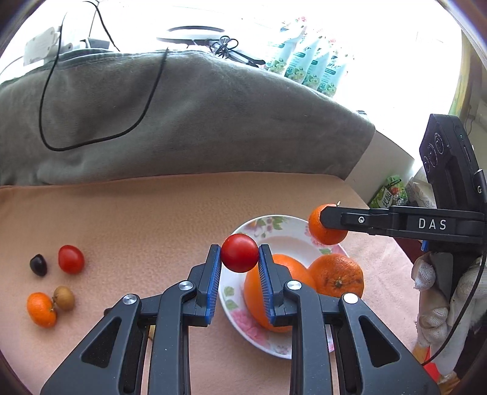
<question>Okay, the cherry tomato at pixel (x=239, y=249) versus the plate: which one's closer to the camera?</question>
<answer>cherry tomato</answer>
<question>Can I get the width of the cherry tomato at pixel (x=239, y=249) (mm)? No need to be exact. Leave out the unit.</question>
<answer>24</answer>
